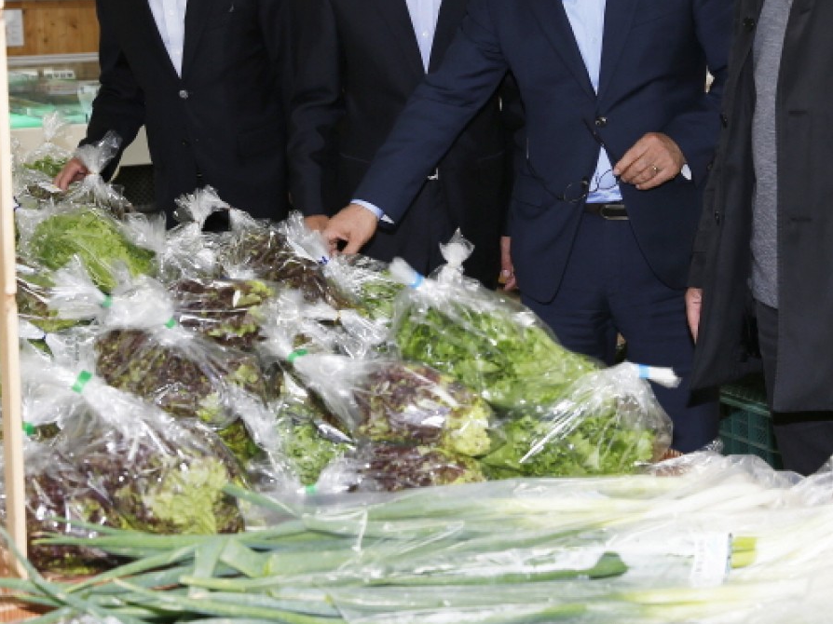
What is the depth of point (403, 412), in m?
1.716
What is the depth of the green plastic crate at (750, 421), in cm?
357.0
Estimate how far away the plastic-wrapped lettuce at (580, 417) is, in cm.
172.0
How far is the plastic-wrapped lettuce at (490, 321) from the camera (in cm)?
182.7
